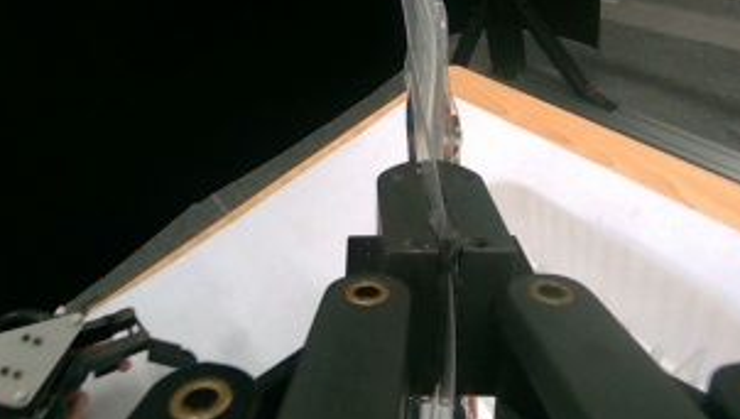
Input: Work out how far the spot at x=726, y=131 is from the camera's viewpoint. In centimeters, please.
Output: It's about 130.5 cm away.
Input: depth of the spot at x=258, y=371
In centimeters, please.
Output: About 45.7 cm.
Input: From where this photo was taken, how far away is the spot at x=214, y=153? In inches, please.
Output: Close to 58.2 in.
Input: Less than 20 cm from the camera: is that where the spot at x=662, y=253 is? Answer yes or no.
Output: no
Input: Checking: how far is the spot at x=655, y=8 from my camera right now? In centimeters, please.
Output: It's 170.9 cm away.
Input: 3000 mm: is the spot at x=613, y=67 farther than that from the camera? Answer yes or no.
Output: no
